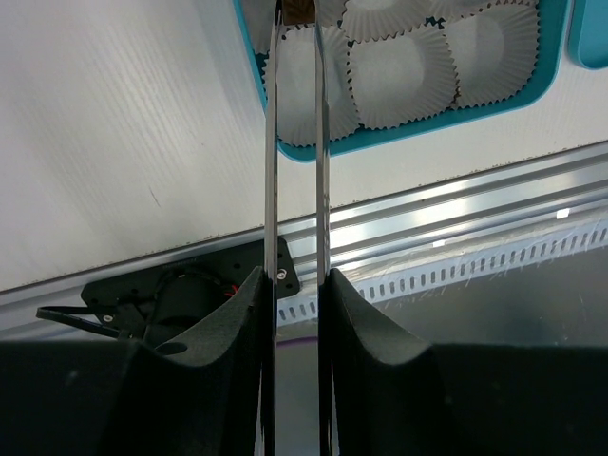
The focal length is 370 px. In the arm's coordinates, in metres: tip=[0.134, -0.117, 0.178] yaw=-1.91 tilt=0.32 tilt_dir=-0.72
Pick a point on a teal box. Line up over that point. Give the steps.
Teal box: at (556, 28)
Going straight down, the gripper lands at: (271, 135)
Error right in the image ≈ 0.176 m
Error up in the image ≈ 0.078 m
Image right, in the arm's axes = (cos(yaw), sin(yaw)) = (cos(-1.91), sin(-1.91)) = (-0.333, -0.943)
Image up, in the arm's axes = (-sin(yaw), cos(yaw)) = (0.943, -0.333)
Move = error right * image right + error up * image up = 0.176 * (-0.333, -0.943) + 0.078 * (0.943, -0.333) = (0.015, -0.192) m
Goal = tip + move = (0.134, -0.117) + (0.015, -0.192) = (0.149, -0.309) m
Distance to move = sqrt(0.015^2 + (-0.192)^2) = 0.193 m
Already lined up (within 0.02 m)? 0.193 >= 0.02, so no
